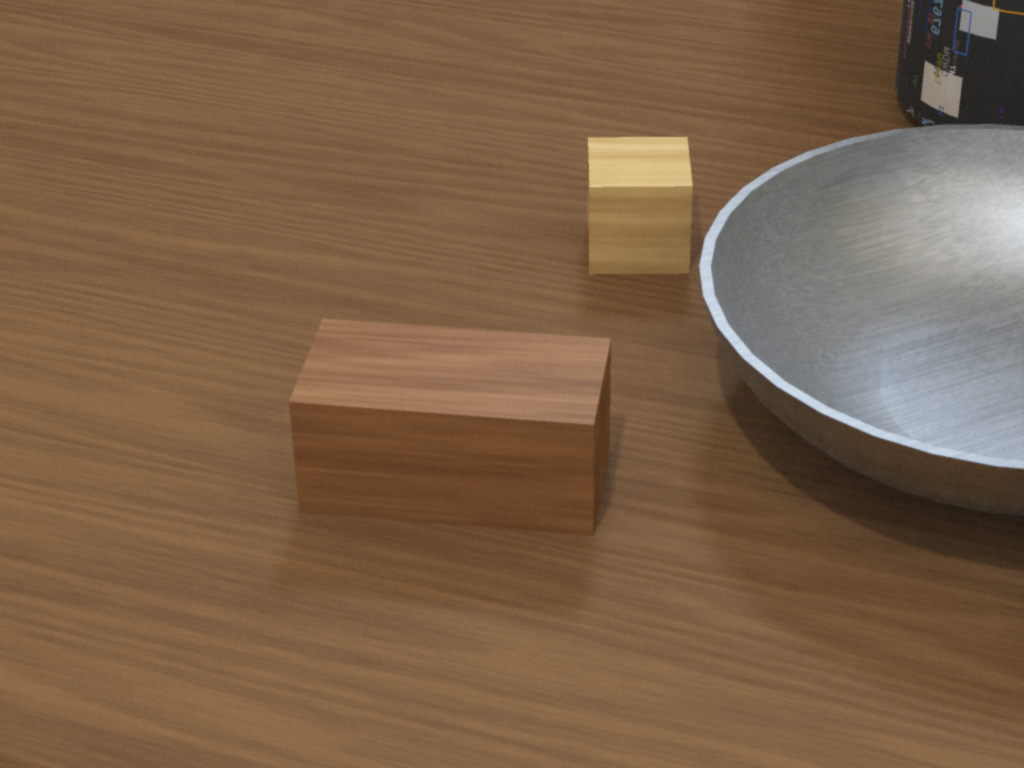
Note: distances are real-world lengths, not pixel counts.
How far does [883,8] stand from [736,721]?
388 millimetres

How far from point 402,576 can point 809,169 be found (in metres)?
0.18

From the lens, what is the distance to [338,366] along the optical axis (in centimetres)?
55.0

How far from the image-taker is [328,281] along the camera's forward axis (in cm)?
65.0

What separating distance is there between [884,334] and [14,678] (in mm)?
262

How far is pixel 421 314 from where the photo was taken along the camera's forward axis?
63.5 cm

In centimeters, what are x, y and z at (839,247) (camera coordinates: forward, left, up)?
(62.7, -9.6, 4.0)

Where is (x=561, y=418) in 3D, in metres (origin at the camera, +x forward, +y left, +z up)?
(0.530, -0.012, -0.009)

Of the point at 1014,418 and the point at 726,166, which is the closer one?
the point at 1014,418

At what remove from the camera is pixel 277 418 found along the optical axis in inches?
23.33

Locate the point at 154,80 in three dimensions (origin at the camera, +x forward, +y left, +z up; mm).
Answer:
(762, 127, 108)

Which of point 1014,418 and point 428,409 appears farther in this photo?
point 1014,418

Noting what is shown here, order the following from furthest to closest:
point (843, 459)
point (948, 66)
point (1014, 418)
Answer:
point (948, 66) > point (1014, 418) > point (843, 459)

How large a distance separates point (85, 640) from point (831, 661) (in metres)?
0.18

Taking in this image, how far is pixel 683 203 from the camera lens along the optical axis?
63.7cm

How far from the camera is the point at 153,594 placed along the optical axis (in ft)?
1.75

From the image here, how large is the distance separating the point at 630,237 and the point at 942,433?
0.393 ft

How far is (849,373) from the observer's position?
23.55 inches

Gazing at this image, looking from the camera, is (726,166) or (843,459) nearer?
(843,459)

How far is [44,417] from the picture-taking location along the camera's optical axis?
0.59 meters

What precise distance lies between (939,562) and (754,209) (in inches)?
4.88

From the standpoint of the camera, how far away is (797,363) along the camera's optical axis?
593 mm

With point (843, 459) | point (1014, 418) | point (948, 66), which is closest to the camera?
point (843, 459)
